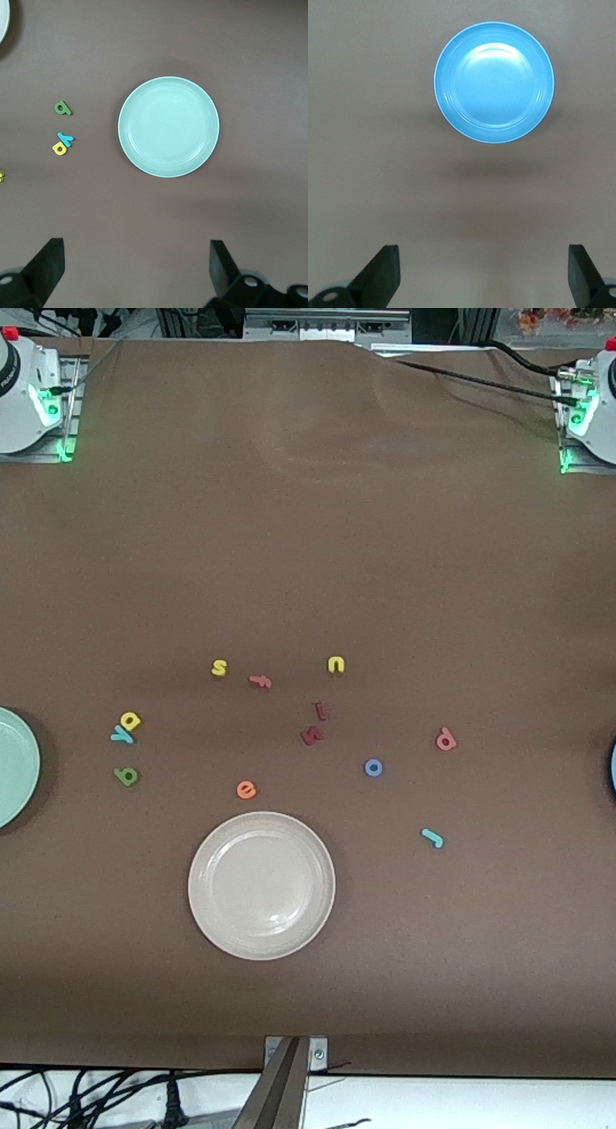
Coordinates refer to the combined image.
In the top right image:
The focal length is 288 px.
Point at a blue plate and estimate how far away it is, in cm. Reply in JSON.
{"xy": [494, 83], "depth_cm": 49.0}
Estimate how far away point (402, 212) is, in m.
0.562
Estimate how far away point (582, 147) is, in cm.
52.8
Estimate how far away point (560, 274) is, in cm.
60.6
